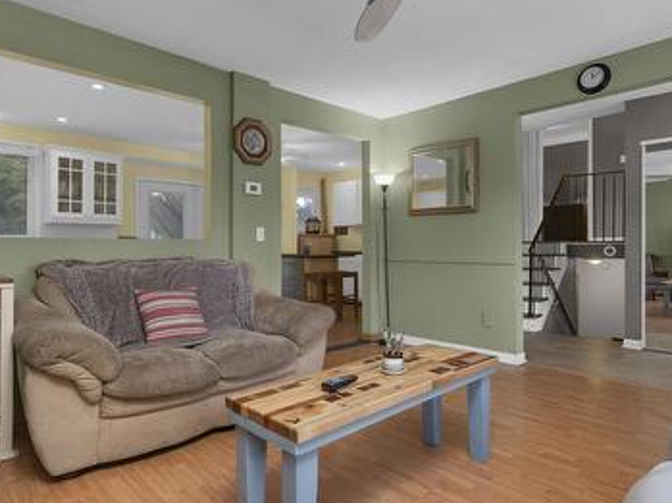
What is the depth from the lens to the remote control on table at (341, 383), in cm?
172.0
